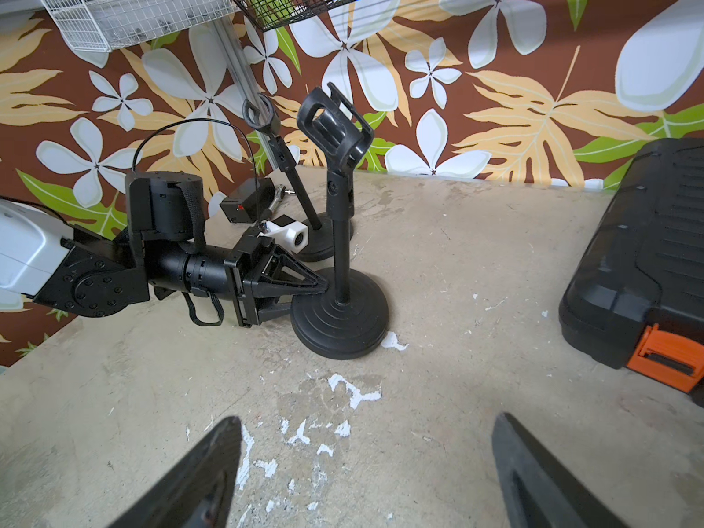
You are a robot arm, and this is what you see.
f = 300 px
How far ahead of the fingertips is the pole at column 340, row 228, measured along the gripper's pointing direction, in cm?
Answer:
Around 19.1 centimeters.
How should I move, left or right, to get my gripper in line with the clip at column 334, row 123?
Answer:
Left.
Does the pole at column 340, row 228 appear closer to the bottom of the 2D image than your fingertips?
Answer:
No.
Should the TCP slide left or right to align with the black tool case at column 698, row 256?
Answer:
Right.
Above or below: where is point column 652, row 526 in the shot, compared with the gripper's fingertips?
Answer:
Below.
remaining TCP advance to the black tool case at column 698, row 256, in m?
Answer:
Around 0.145 meters.
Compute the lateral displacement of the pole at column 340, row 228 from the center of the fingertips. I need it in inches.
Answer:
Left: 0.9 inches.
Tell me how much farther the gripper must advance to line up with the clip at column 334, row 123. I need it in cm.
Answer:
Around 17.4 centimeters.
